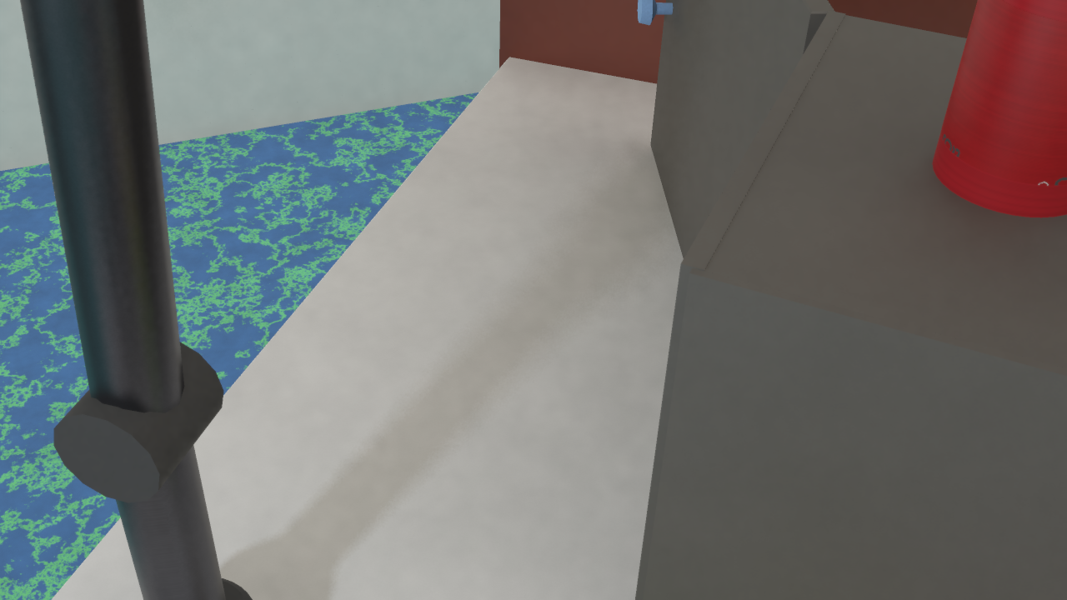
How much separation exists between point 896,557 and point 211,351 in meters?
1.761

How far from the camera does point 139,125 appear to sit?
1.358 ft

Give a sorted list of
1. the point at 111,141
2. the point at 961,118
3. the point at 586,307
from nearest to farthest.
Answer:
the point at 111,141
the point at 961,118
the point at 586,307

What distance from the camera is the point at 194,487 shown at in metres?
0.540

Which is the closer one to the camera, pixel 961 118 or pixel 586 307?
pixel 961 118

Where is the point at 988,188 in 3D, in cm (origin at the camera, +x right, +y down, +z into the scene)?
(18.0, -4.4, 45.1)

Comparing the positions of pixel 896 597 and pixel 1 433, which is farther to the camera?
pixel 1 433

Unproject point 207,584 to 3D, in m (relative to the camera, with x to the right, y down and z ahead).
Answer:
(-0.165, 0.144, 0.577)

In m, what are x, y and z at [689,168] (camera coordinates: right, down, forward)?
(0.126, -0.106, 0.920)

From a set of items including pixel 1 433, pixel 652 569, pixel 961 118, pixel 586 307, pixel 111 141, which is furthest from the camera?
pixel 1 433

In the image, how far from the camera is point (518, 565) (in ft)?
2.274

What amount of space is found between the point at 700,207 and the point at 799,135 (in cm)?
38.4

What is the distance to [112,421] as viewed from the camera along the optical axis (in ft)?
1.583

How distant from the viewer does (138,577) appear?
568mm

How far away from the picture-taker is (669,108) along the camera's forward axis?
3.283 ft

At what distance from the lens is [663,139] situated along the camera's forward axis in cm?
103.0

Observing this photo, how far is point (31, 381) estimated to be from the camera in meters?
1.976

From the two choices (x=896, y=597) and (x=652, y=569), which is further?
(x=652, y=569)

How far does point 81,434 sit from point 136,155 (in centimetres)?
14.3

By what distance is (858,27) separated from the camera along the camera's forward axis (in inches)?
23.26

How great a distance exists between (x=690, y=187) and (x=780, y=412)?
50.4 centimetres

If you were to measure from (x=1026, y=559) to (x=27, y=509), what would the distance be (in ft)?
5.409

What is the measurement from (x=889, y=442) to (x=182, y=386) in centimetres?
30.2
